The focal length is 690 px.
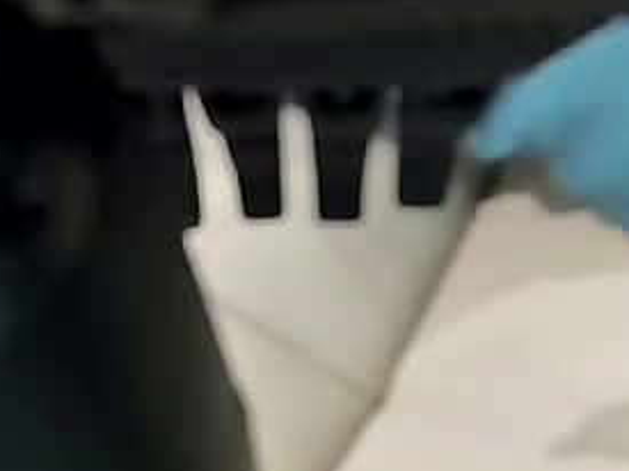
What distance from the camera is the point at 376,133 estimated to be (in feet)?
0.390

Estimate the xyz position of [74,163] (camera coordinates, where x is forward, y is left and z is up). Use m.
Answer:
(0.069, 0.024, 0.007)

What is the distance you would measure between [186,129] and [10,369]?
5.1cm

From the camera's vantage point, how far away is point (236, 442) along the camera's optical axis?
0.098 meters

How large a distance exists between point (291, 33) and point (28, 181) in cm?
2.9

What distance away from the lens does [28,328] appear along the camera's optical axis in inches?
2.66

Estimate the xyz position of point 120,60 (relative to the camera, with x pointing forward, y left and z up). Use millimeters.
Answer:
(70, 20, 18)

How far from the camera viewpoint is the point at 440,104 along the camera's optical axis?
0.111 metres

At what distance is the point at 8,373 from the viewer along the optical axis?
0.225 ft

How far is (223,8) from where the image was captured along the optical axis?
6.2cm

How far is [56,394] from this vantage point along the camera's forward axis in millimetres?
72

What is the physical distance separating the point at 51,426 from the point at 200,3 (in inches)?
1.80

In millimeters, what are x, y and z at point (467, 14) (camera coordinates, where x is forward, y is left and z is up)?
(63, -14, 20)

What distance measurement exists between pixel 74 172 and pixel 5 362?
0.019 meters

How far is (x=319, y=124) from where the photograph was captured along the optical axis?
4.56 inches

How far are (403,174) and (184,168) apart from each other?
0.144 ft

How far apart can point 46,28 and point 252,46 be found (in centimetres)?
1.9

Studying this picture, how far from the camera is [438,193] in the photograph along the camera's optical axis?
0.137 metres
